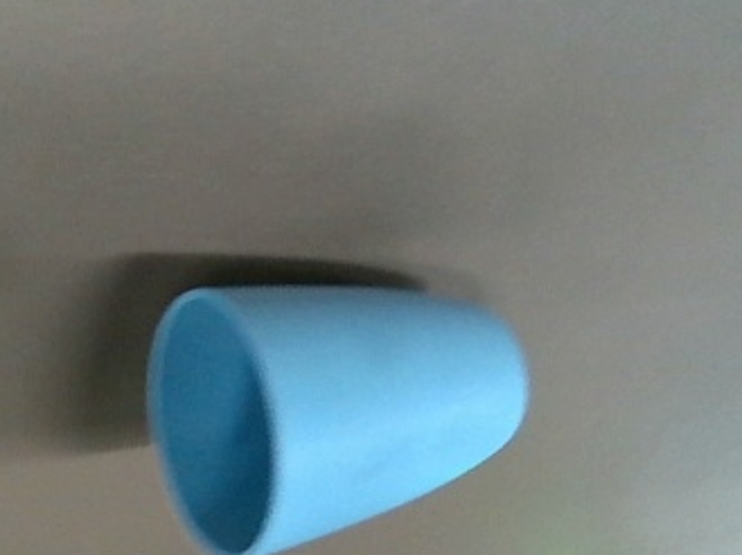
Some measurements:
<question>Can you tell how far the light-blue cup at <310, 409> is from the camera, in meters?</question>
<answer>approx. 0.223 meters</answer>
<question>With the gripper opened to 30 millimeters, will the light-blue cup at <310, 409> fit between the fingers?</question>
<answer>no</answer>
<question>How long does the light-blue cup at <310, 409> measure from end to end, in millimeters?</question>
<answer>approx. 119 millimeters</answer>
